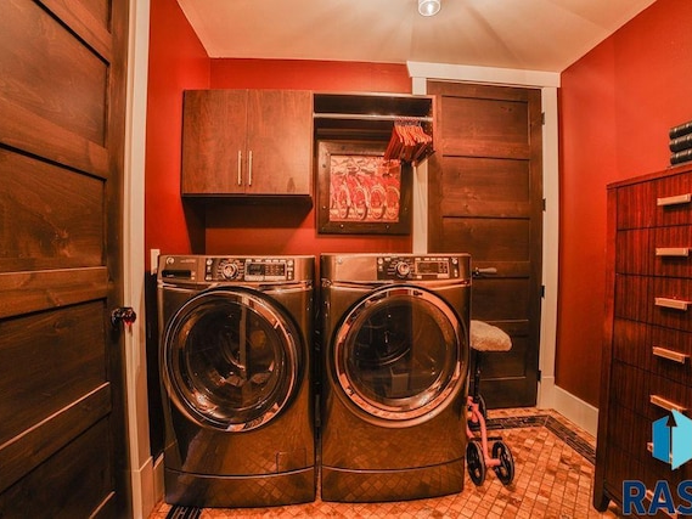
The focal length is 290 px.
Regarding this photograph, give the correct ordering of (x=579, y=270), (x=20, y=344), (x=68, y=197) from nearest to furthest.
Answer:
(x=20, y=344) → (x=68, y=197) → (x=579, y=270)

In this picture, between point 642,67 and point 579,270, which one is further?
point 579,270

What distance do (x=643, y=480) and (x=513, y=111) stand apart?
2.22m

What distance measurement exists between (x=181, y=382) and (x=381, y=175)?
175 centimetres

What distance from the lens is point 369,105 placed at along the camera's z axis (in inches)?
73.9

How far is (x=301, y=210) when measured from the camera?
2.10 meters

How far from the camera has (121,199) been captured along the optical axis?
3.75ft

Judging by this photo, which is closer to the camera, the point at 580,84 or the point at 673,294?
the point at 673,294

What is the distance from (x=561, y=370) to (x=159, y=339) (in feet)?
8.49

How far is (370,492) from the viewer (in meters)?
1.32

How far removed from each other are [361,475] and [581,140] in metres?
2.50

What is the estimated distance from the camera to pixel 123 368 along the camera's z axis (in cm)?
115

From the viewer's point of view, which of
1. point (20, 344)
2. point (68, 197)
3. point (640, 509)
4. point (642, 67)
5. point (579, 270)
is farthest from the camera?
point (579, 270)

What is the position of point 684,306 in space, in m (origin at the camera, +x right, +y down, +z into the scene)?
(1.16, 0.16, 1.00)

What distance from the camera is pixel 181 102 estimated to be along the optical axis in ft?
5.35

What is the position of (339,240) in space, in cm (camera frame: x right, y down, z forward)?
(-5, -14, 213)

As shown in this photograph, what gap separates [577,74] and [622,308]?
5.90 feet

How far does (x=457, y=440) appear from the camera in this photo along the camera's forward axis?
136cm

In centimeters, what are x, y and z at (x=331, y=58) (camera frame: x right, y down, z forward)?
(-11, -147, 210)

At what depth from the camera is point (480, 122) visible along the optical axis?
213 centimetres

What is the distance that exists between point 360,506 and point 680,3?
2934 millimetres

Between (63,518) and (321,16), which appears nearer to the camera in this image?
(63,518)

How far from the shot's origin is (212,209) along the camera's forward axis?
6.76ft
